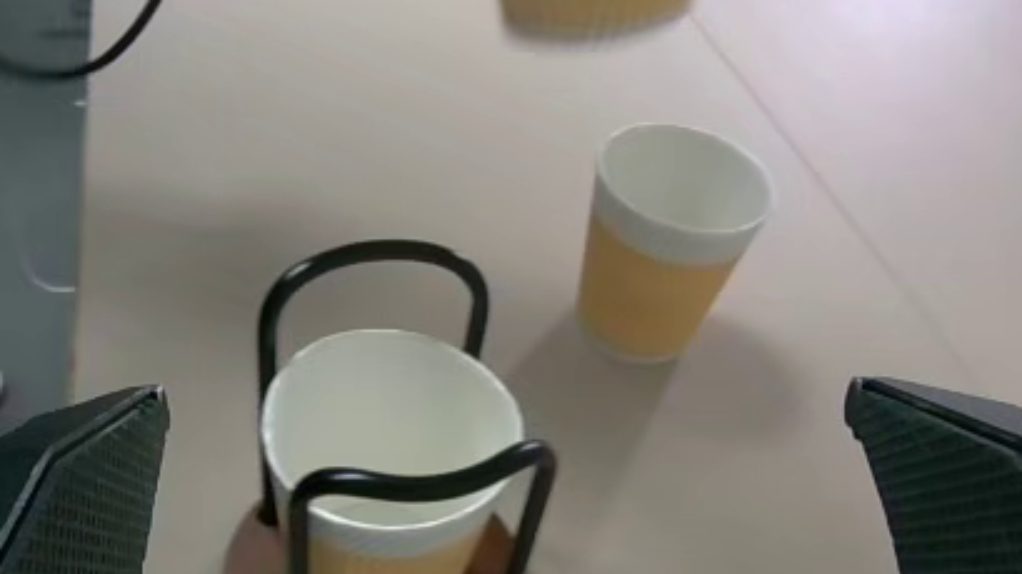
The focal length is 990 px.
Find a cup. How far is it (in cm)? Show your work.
Position in the image: (683, 198)
Edges: (659, 359), (692, 130)
Apparent size = √((692 − 659)² + (359 − 130)²) = 231 px
Real size ≈ 9.9 cm
Distance from the camera = focal length × real size / apparent size = 990 × 9.9 / 231 = 42.4 cm
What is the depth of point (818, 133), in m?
0.583
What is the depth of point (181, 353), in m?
0.412
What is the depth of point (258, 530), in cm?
34.7
